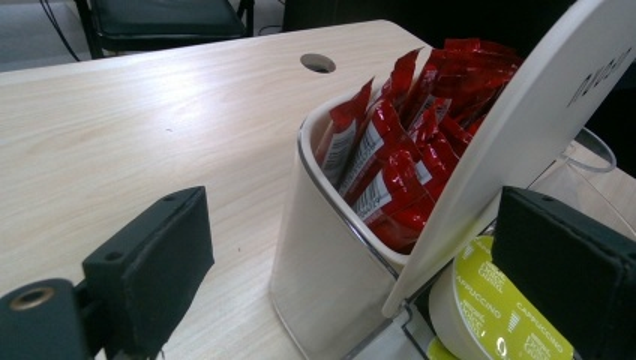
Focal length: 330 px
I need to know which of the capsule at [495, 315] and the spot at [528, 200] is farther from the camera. The capsule at [495, 315] is the more distant one.
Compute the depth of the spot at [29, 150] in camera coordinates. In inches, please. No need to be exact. The camera is 10 inches from the spot at [29, 150].
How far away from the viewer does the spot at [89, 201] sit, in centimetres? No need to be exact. It's about 23 centimetres away.
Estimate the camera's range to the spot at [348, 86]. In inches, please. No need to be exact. Maybe 16 inches.
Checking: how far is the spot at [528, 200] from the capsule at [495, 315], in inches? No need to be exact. 2 inches
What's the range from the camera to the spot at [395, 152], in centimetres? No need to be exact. It's about 11 centimetres away.
